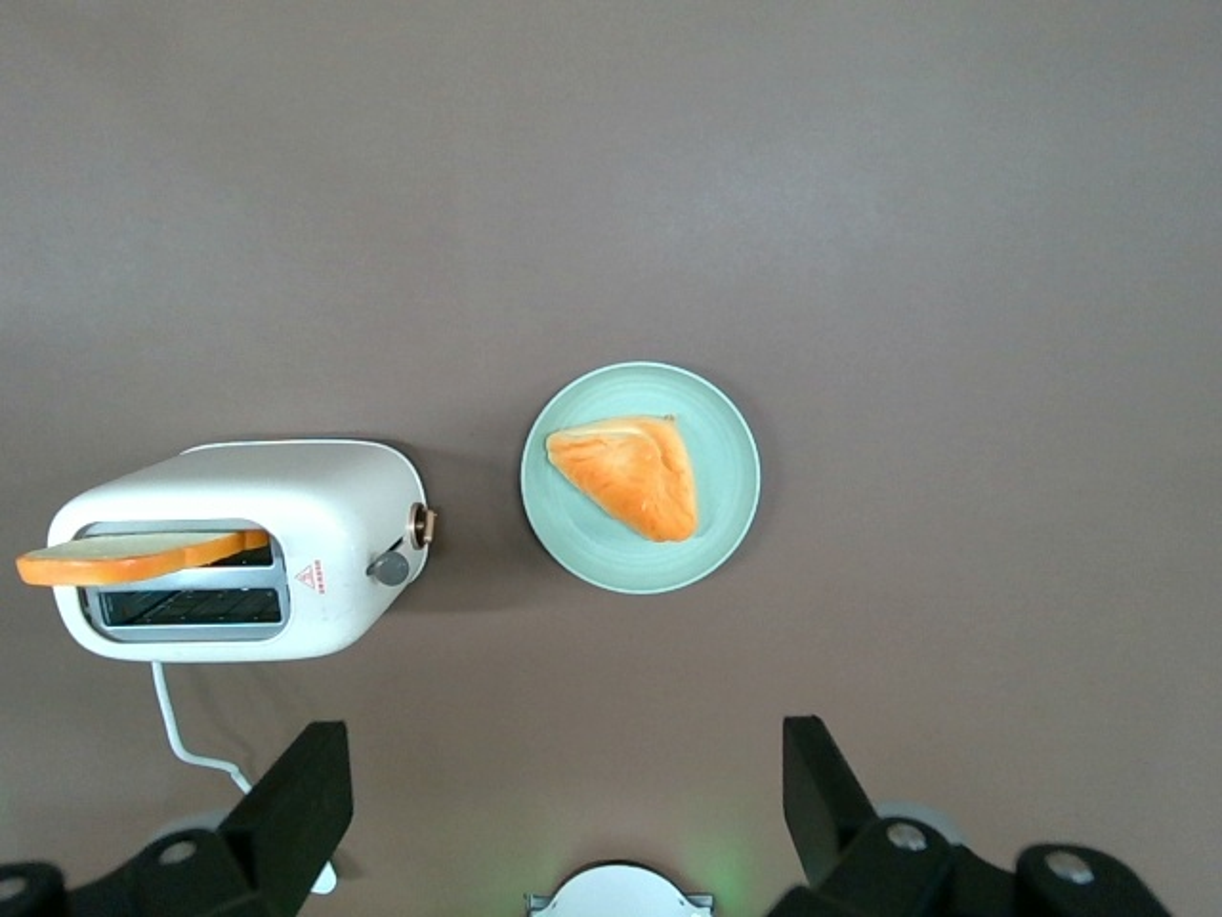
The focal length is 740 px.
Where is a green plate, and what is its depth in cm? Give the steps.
Pixel: (587, 543)
Endpoints: (522, 478), (758, 478)
Span in the image = 758 − 522 = 236 px
Real span ≈ 19.9 cm
Depth = focal length × real span / span in the image = 740 × 19.9 / 236 = 62.4 cm
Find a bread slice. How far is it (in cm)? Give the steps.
Pixel: (631, 463)
Endpoints: (611, 418), (634, 531)
Span in the image = √((634 − 611)² + (531 − 418)²) = 115 px
Real span ≈ 9.5 cm
Depth = focal length × real span / span in the image = 740 × 9.5 / 115 = 61.1 cm
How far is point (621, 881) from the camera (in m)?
0.719
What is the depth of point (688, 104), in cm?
57.2
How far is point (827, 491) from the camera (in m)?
0.636
